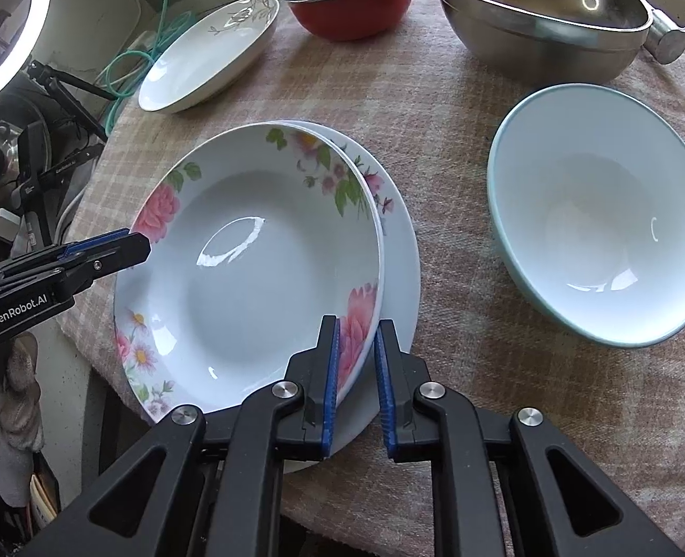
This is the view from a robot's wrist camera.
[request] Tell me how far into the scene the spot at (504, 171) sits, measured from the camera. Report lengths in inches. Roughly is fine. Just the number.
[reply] 4
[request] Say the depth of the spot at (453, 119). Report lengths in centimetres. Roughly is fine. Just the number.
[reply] 17
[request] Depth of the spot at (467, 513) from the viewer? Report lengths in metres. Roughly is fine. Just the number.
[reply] 0.04
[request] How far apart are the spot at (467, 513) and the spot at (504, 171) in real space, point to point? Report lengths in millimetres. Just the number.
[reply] 107
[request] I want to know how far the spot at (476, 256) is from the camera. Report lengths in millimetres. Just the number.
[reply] 151
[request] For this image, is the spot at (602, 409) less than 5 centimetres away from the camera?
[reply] no
